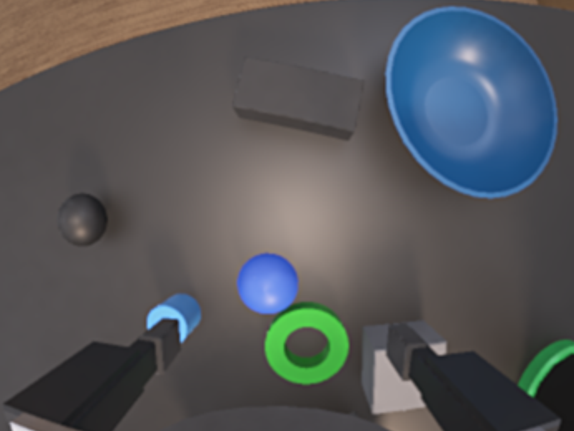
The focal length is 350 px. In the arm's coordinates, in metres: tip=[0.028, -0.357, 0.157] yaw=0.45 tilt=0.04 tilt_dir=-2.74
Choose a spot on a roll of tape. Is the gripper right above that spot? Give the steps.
Roll of tape: at (312, 363)
Where the gripper would land: (289, 298)
Offset right in the picture ≈ 0.017 m
Offset up in the picture ≈ -0.054 m
Picture right, in the arm's axes = (cos(yaw), sin(yaw)) = (cos(0.45), sin(0.45)) = (0.900, 0.435)
Picture up, in the arm's axes = (-sin(yaw), cos(yaw)) = (-0.435, 0.900)
Move = offset right · picture right + offset up · picture up = 0.017 · (0.900, 0.435) + (-0.054) · (-0.435, 0.900) = (0.039, -0.041) m
Goal = tip + move = (0.028, -0.357) + (0.039, -0.041) = (0.067, -0.398) m
Distance to move = √(0.039² + (-0.041)²) = 0.057 m
Lined up (within 0.02 m)? 0.057 ≥ 0.02, so no
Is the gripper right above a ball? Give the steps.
Ball: at (267, 282)
Where the gripper would land: (289, 298)
Offset right in the picture ≈ -0.013 m
Offset up in the picture ≈ 0.011 m
Picture right, in the arm's axes = (cos(yaw), sin(yaw)) = (cos(0.45), sin(0.45)) = (0.900, 0.435)
Picture up, in the arm's axes = (-sin(yaw), cos(yaw)) = (-0.435, 0.900)
Move = offset right · picture right + offset up · picture up = -0.013 · (0.900, 0.435) + 0.011 · (-0.435, 0.900) = (-0.016, 0.004) m
Goal = tip + move = (0.028, -0.357) + (-0.016, 0.004) = (0.012, -0.353) m
Distance to move = √((-0.016)² + 0.004²) = 0.016 m
Lined up (within 0.02 m)? 0.016 < 0.02, so yes
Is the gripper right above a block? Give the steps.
Block: at (385, 377)
Where the gripper would land: (289, 298)
Offset right in the picture ≈ 0.062 m
Offset up in the picture ≈ -0.048 m
Picture right, in the arm's axes = (cos(yaw), sin(yaw)) = (cos(0.45), sin(0.45)) = (0.900, 0.435)
Picture up, in the arm's axes = (-sin(yaw), cos(yaw)) = (-0.435, 0.900)
Move = offset right · picture right + offset up · picture up = 0.062 · (0.900, 0.435) + (-0.048) · (-0.435, 0.900) = (0.077, -0.016) m
Goal = tip + move = (0.028, -0.357) + (0.077, -0.016) = (0.105, -0.373) m
Distance to move = √(0.077² + (-0.016)²) = 0.079 m
Lined up (within 0.02 m)? 0.079 ≥ 0.02, so no
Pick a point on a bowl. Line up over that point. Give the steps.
Bowl: at (471, 101)
Where the gripper would land: (289, 298)
Offset right in the picture ≈ 0.137 m
Offset up in the picture ≈ 0.141 m
Picture right, in the arm's axes = (cos(yaw), sin(yaw)) = (cos(0.45), sin(0.45)) = (0.900, 0.435)
Picture up, in the arm's axes = (-sin(yaw), cos(yaw)) = (-0.435, 0.900)
Move = offset right · picture right + offset up · picture up = 0.137 · (0.900, 0.435) + 0.141 · (-0.435, 0.900) = (0.062, 0.186) m
Goal = tip + move = (0.028, -0.357) + (0.062, 0.186) = (0.090, -0.171) m
Distance to move = √(0.062² + 0.186²) = 0.196 m
Lined up already (within 0.02 m)? 0.196 ≥ 0.02, so no
